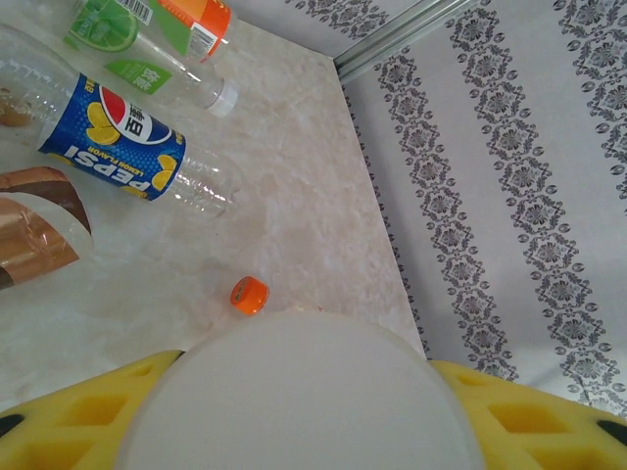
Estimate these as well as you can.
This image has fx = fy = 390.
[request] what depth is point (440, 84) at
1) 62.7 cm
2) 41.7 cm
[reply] 1
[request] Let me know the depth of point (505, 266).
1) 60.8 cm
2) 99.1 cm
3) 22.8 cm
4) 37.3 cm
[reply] 1
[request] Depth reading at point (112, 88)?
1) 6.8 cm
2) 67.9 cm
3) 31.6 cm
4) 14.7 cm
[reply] 3
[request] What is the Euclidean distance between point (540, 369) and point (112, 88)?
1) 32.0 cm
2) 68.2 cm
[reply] 2
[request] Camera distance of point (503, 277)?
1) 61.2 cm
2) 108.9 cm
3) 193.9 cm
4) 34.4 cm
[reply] 1
